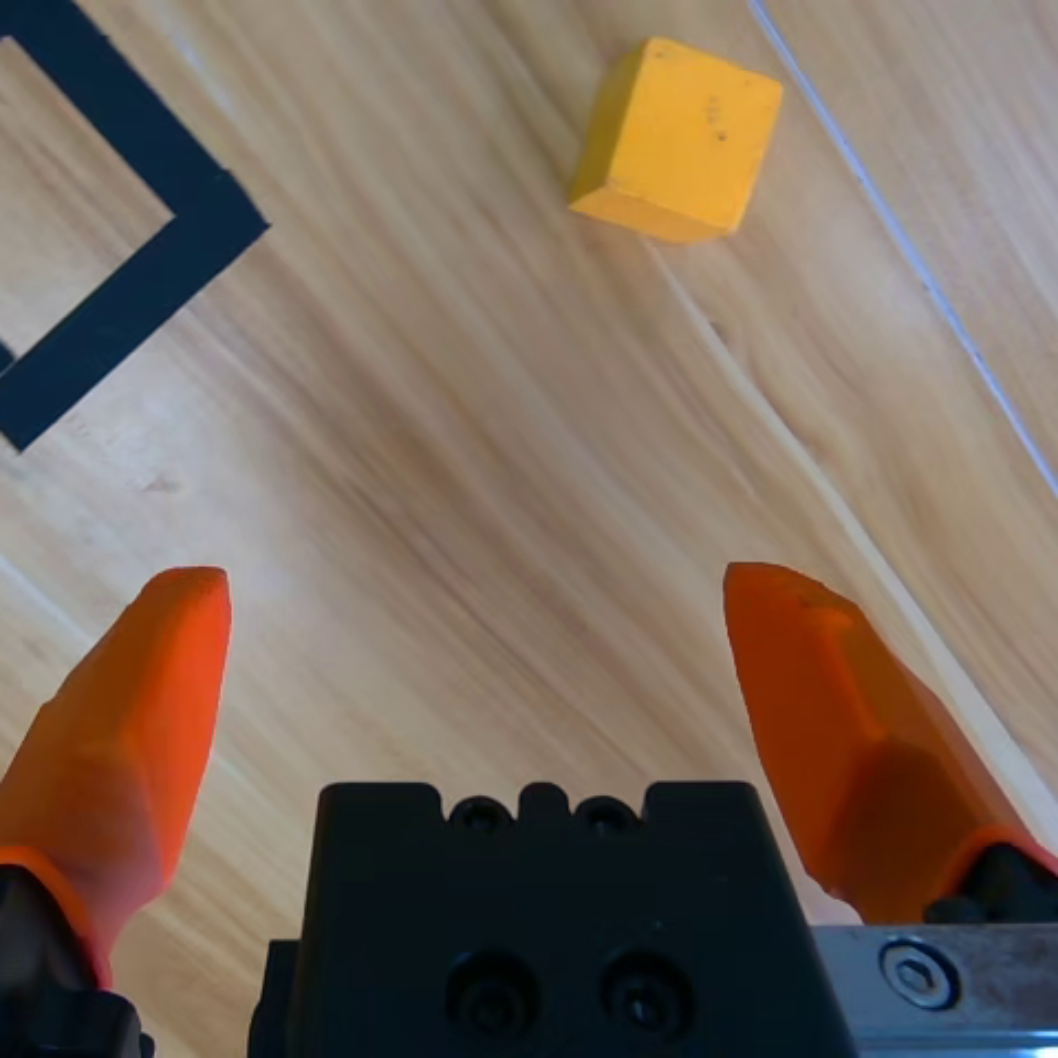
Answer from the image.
The direct distance between the tape square at (126, 309) and the yellow cube at (679, 139) works out to 6.4 inches.
In reality, the yellow cube at (679, 139) is 2.0 inches wide.
